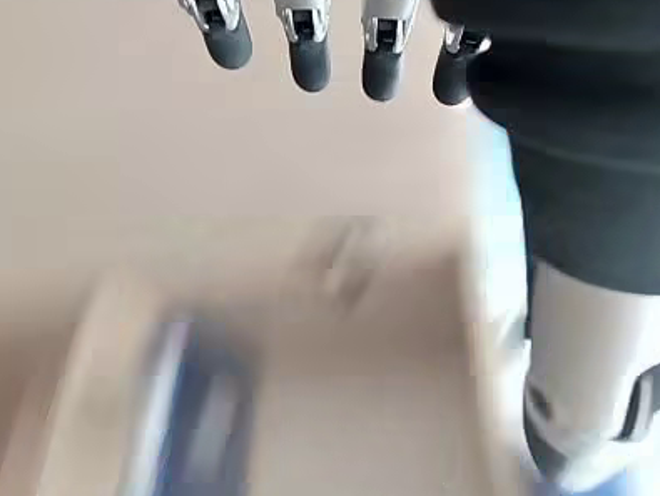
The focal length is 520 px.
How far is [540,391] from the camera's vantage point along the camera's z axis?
10.7cm

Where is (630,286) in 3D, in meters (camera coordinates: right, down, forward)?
(0.042, 0.005, 0.072)

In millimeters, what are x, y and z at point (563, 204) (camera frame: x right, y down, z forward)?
(32, -6, 69)

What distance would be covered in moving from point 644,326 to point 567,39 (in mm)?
47

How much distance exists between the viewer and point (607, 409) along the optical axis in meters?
0.098

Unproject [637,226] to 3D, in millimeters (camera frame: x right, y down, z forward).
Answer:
(42, -3, 70)

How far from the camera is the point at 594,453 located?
11.1cm

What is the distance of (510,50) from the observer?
61 millimetres

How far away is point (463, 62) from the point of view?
0.134m

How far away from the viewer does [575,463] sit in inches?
4.57

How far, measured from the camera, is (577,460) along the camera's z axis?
0.378 ft

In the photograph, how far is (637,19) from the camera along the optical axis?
0.045 meters

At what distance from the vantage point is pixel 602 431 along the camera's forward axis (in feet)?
0.340
